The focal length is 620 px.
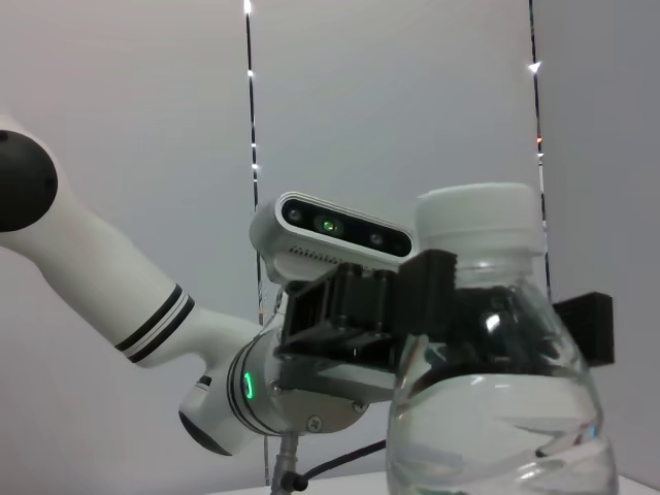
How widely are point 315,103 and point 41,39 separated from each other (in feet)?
1.133

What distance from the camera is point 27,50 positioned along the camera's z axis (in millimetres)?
770

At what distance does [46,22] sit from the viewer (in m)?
0.777

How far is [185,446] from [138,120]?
414 millimetres

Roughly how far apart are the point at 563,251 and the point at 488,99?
237mm

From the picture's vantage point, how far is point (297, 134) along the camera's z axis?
83.5 cm

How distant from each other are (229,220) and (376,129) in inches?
9.30

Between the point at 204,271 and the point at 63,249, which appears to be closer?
the point at 63,249

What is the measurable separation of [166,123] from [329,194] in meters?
0.228

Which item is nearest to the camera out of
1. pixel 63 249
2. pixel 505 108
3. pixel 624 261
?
pixel 63 249

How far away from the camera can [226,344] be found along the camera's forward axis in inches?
17.09

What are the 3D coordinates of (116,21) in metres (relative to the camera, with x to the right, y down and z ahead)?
(-0.279, -0.287, 0.795)

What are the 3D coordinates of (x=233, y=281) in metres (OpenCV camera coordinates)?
(-0.135, 0.042, 0.810)

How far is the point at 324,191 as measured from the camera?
0.838 metres

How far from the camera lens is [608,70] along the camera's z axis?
753mm

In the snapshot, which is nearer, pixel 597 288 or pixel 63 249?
pixel 63 249

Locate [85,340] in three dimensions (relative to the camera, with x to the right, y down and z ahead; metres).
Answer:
(-0.306, 0.112, 0.764)

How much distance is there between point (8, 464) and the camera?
73.5 centimetres

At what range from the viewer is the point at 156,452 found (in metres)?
0.776

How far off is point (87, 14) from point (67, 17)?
0.023 meters

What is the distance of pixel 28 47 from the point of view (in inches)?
30.35

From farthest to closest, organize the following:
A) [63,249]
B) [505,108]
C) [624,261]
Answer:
[505,108] > [624,261] > [63,249]
